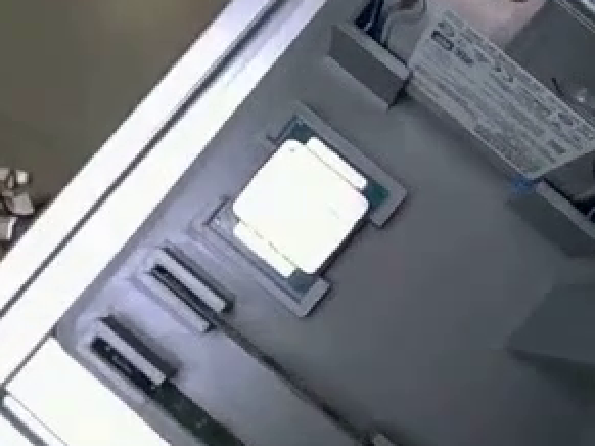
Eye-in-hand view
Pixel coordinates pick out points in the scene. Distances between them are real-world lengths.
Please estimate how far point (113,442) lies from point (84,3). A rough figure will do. approximately 106 centimeters
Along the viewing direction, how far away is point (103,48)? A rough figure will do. approximately 125 centimeters
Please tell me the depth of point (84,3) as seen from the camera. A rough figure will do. approximately 126 centimeters
